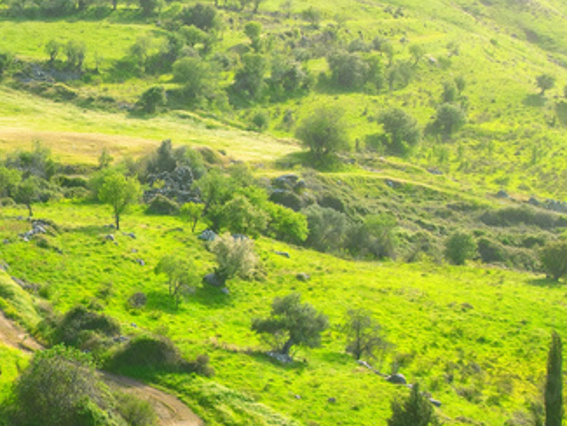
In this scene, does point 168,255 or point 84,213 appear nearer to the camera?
point 168,255

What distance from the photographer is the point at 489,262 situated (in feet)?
265

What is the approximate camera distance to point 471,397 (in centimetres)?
4910

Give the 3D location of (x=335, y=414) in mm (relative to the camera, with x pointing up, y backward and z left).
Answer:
(-10094, -41484, -2477)

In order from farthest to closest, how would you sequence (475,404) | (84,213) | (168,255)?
(84,213) > (168,255) > (475,404)

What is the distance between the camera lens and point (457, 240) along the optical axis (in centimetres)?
7840

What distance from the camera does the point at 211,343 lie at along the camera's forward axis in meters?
47.1

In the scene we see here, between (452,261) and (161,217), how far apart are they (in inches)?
1048

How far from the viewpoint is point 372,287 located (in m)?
63.8

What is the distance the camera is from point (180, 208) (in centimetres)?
7516

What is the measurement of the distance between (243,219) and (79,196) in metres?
16.8

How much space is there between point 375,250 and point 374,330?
2404 cm

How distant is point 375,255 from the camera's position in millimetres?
76994

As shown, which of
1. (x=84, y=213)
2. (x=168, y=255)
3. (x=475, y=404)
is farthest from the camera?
(x=84, y=213)

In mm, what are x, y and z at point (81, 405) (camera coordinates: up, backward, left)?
(-8057, -33257, 8448)

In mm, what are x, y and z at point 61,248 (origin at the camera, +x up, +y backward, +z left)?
(-2580, -57803, 15935)

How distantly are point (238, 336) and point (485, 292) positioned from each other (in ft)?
82.1

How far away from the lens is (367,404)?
4348 centimetres

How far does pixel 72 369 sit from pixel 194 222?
121 ft

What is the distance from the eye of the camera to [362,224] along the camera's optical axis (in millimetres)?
79990

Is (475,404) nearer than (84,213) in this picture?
Yes

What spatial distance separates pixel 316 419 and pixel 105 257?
77.2 ft
